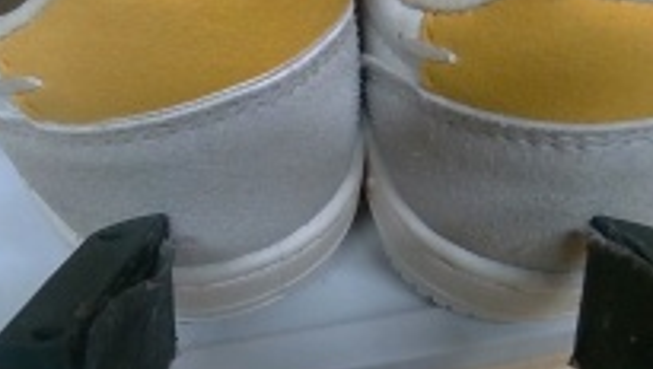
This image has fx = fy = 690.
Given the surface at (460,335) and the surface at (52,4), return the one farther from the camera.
the surface at (460,335)
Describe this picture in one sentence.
A close-up shows a pair of off-white and grey shoes with yellow panels standing side by side, with the dark jaws of a gripper in the lower corners.
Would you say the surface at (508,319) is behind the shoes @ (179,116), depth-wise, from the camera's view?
yep
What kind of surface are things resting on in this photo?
They are resting on a smooth, pale white or bluish surface.
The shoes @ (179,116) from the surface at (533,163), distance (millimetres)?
roughly 46 millimeters
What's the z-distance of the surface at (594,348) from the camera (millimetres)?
roughly 92 millimeters
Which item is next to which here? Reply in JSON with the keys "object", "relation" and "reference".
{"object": "left shoe", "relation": "next to", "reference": "right shoe"}
